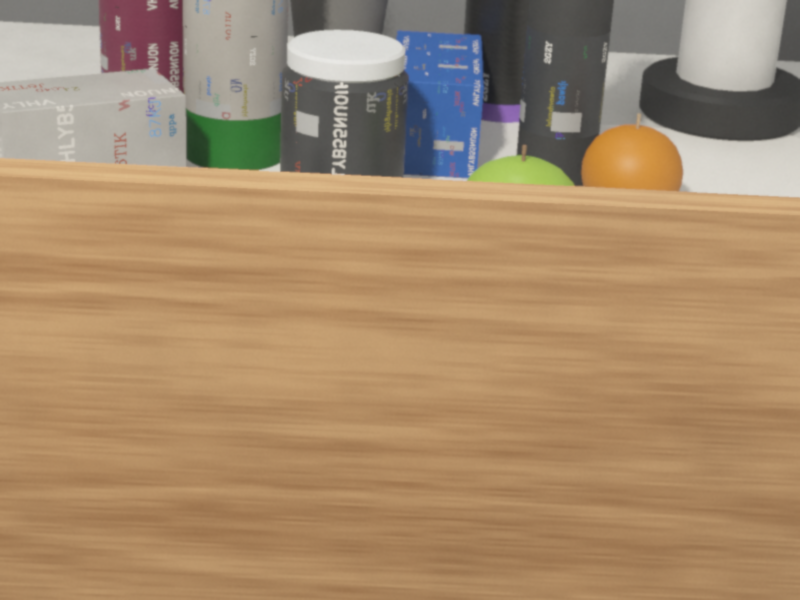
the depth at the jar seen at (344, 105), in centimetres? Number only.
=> 100.3
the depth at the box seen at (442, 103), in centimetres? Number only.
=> 112.7
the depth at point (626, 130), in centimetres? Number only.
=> 106.9
